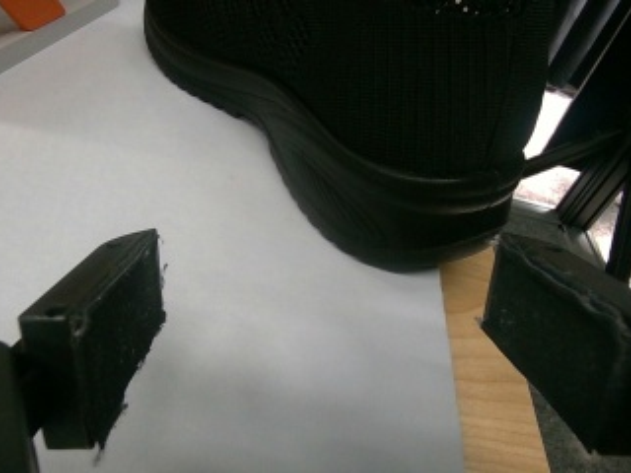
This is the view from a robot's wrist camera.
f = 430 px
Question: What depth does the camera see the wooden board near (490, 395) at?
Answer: 14.9 cm

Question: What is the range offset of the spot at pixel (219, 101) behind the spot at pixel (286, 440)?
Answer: 11.1 cm

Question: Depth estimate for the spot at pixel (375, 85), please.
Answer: 14.8 cm

